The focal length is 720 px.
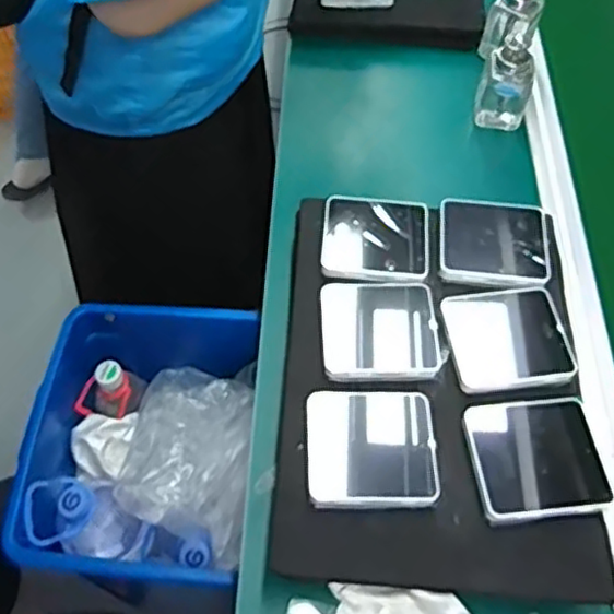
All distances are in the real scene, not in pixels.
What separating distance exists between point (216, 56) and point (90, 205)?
1.405ft

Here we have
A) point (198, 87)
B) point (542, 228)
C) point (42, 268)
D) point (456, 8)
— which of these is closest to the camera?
point (542, 228)

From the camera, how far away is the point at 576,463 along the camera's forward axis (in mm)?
592

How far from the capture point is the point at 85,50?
0.740 m

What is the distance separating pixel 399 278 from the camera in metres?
0.679

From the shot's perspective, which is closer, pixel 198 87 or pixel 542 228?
pixel 542 228

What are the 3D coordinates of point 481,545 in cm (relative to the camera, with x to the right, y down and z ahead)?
(12.7, 17.1, 56.3)

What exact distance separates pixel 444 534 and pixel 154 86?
21.37 inches

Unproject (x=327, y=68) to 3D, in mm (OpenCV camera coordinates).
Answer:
(27, -316, 924)

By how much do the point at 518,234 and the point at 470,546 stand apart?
0.295 meters

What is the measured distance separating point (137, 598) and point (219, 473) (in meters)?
0.659

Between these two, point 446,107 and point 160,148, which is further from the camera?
point 160,148

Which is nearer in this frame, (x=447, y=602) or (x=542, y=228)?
(x=447, y=602)

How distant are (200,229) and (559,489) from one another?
737 mm

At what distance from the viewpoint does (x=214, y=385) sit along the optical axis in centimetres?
91.1

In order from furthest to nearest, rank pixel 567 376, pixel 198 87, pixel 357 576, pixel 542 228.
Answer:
pixel 198 87 > pixel 542 228 > pixel 567 376 > pixel 357 576

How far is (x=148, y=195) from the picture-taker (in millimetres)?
1129

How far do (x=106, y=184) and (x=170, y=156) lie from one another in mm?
108

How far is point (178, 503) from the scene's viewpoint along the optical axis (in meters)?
0.760

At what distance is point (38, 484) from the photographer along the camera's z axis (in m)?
0.838

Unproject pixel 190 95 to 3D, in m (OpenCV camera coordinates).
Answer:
(-0.141, -0.256, 0.845)

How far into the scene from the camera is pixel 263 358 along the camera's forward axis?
2.379 ft

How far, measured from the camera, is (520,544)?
57.0 centimetres
